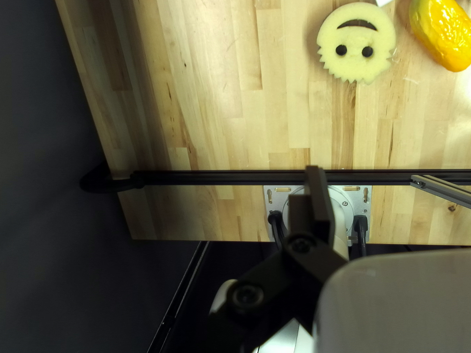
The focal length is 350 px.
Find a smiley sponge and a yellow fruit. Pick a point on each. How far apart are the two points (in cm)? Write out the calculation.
Smiley sponge: at (356, 41), depth ≈ 45.8 cm
Yellow fruit: at (443, 27), depth ≈ 42.8 cm
Difference in the image plane ≈ 10.1 cm
Depth difference = 45.8 − 42.8 = 3.0 cm
Distance = √(difference in the image plane² + depth difference²) = √(10.1² + 3.0²) = 10.5 cm
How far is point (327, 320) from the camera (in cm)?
6.9
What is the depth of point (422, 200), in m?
0.60
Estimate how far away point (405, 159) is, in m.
0.56
